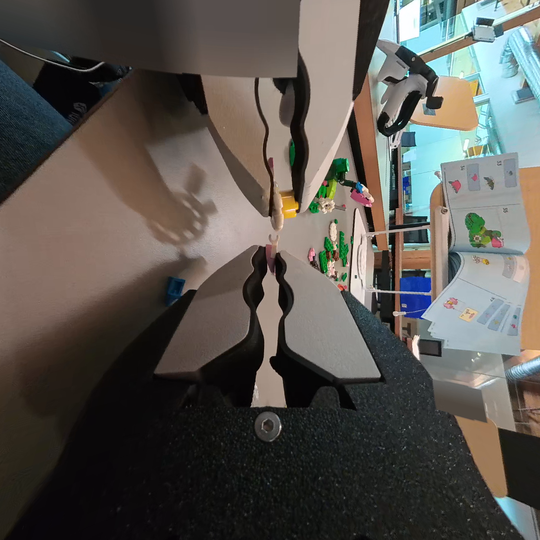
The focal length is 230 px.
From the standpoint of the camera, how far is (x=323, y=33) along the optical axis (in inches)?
3.49

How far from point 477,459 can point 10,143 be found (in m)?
1.945

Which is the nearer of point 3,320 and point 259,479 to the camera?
point 259,479

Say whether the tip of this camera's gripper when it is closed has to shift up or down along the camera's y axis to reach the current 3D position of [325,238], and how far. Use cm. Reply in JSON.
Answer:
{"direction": "up", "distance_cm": 3.6}

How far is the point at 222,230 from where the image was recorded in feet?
0.491

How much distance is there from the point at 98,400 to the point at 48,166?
78 millimetres

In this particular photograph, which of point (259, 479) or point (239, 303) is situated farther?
point (239, 303)

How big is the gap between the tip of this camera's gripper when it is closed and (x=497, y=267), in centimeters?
47.9

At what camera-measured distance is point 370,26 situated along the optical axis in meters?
0.091

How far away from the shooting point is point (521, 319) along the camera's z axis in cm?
42.3

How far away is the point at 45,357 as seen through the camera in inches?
2.99

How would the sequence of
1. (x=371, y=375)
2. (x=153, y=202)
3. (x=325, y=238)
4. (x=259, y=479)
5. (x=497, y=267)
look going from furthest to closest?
(x=497, y=267) → (x=325, y=238) → (x=153, y=202) → (x=371, y=375) → (x=259, y=479)

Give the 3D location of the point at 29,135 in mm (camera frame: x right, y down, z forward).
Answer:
(-166, -92, 156)

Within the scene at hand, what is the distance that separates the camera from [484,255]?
1.354ft

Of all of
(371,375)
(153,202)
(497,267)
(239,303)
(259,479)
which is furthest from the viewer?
(497,267)

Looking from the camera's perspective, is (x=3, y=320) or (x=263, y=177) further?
(x=263, y=177)

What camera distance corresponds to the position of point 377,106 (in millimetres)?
505

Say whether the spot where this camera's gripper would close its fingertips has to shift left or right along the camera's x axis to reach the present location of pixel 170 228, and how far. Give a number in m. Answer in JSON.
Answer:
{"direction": "left", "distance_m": 0.052}

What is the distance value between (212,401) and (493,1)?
7616mm

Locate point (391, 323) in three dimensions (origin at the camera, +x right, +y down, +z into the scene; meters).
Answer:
(0.951, 0.421, 1.772)

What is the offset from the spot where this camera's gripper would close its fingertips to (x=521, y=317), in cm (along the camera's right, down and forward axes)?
(47.1, 10.0, 28.1)

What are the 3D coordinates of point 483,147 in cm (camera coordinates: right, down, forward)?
(443.5, -254.9, 470.4)

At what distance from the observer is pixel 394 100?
0.503 meters

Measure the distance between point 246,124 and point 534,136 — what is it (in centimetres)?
638.6

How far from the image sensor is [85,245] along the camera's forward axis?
3.38 inches

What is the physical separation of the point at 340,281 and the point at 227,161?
0.344 meters

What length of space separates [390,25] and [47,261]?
105.5 centimetres
